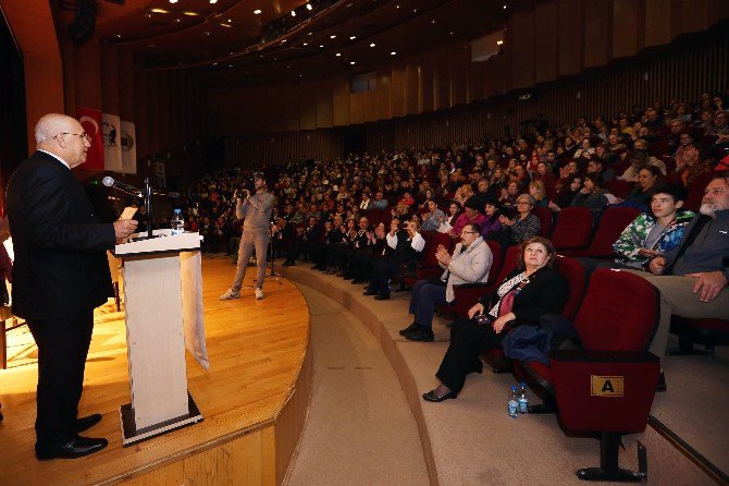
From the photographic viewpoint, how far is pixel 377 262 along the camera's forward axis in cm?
468

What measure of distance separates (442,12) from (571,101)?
3114 mm

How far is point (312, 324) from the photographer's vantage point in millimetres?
4227

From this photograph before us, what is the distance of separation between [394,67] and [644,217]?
1023 centimetres

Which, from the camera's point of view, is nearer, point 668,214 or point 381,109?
point 668,214

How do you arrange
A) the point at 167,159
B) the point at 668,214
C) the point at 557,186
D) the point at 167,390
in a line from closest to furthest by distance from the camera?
the point at 167,390
the point at 668,214
the point at 557,186
the point at 167,159

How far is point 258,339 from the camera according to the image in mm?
2869

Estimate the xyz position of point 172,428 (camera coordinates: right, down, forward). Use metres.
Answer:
(-0.71, 0.69, 1.69)

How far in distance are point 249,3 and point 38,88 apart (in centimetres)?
396

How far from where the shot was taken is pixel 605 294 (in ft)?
5.90

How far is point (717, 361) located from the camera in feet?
6.64

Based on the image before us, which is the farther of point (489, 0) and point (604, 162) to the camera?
point (489, 0)

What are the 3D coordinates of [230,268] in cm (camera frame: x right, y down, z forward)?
(-192, 37, 649)

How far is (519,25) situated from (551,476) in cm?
915

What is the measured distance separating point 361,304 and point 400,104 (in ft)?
28.5

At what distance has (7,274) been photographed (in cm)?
258

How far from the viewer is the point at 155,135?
11320mm

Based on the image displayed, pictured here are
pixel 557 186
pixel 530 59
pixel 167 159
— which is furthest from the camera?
pixel 167 159

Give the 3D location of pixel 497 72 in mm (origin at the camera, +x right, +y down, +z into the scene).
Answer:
(2768, -3536, 9422)

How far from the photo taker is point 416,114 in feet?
38.3

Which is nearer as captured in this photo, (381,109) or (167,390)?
(167,390)

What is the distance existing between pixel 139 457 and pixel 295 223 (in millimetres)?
6503

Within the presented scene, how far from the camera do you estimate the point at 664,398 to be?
1686 millimetres
